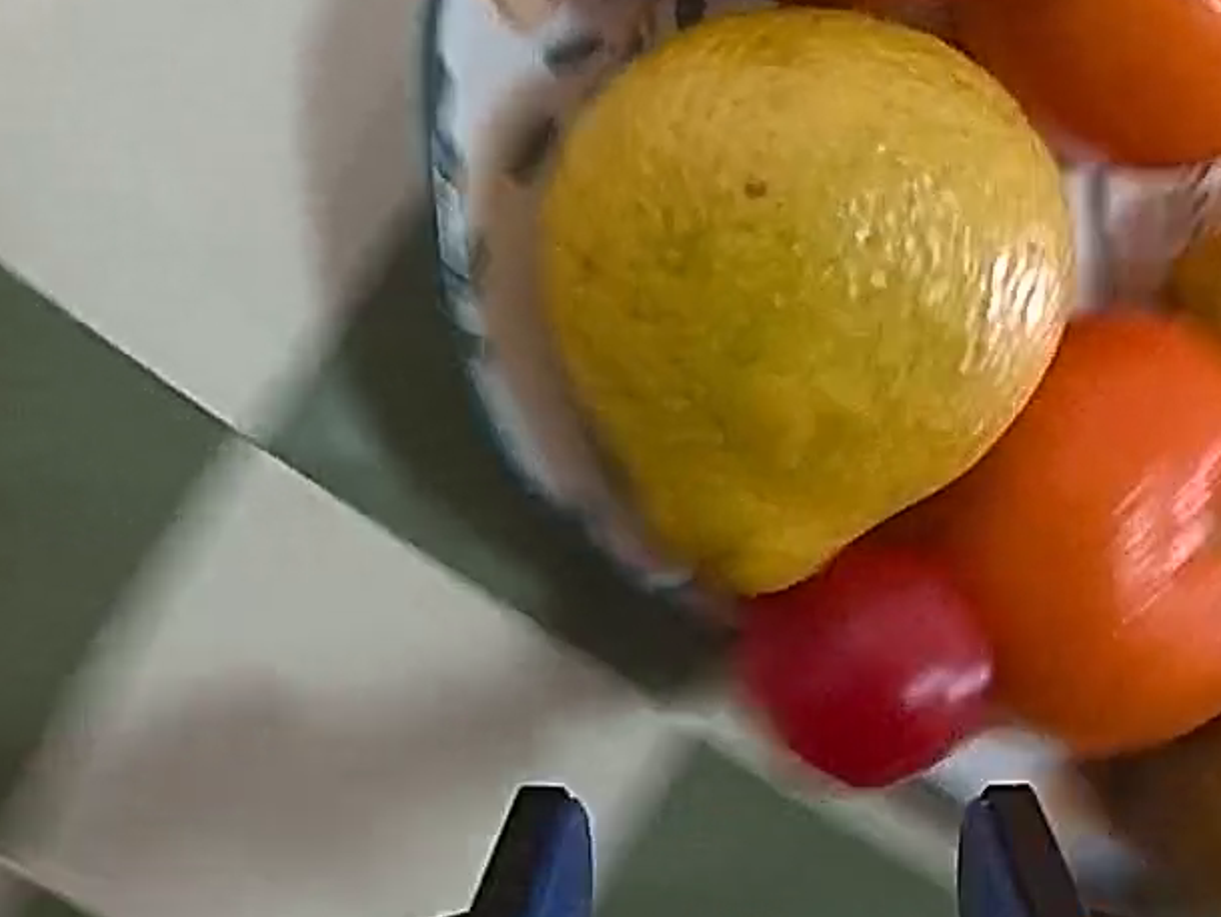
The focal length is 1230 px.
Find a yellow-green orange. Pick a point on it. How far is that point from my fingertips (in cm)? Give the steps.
Where the fingertips would meet: at (761, 811), depth ≈ 13.1 cm
Yellow-green orange: at (807, 235), depth ≈ 12.3 cm
Forward = object depth − fingertip depth = 12.3 − 13.1 = -0.8 cm
Right of the fingertips ≈ 0.5 cm
Down from the fingertips ≈ -6.1 cm
Straight-line distance = √(forward² + right² + down²) = √((-0.8)² + 0.5² + (-6.1)²) = 6.2 cm
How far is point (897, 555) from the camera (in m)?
0.153
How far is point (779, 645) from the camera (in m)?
0.149
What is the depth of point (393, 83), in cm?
16.0
